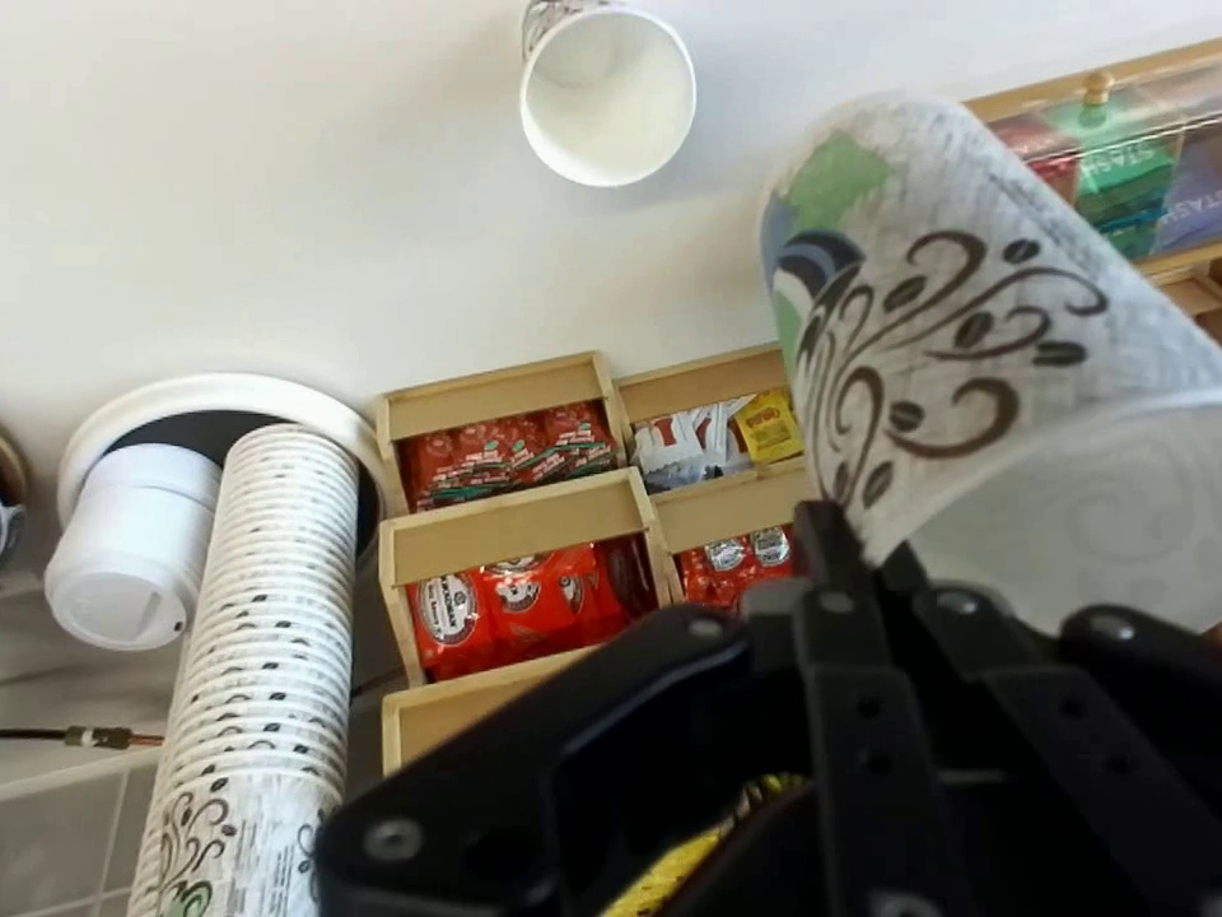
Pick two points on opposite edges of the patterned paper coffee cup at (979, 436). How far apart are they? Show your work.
Actual size ≈ 6.4 cm
Endpoints: (872, 564), (1128, 262)
Size in pixels = √((1128 - 872)² + (564 - 262)²) = 396 px
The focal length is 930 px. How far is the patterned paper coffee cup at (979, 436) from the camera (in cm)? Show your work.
Depth = focal length · actual size / size in pixels = 930 · 6.4 / 396 = 15.0 cm
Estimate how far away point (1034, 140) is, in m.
0.59
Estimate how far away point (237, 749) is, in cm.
46.5
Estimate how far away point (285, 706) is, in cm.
48.9
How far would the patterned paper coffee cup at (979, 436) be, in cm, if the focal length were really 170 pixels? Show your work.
Depth = focal length · actual size / size in pixels = 170 · 6.4 / 396 = 2.7 cm
